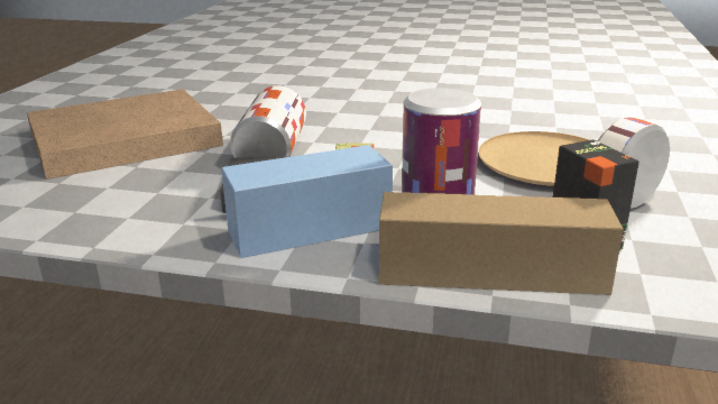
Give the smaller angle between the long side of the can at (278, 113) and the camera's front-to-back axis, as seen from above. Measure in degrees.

Around 4°.

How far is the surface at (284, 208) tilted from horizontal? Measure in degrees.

Around 90°.

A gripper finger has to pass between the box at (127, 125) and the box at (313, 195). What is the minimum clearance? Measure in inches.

Around 8 inches.

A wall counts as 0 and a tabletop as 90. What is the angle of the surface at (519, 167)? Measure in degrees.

Around 90°.

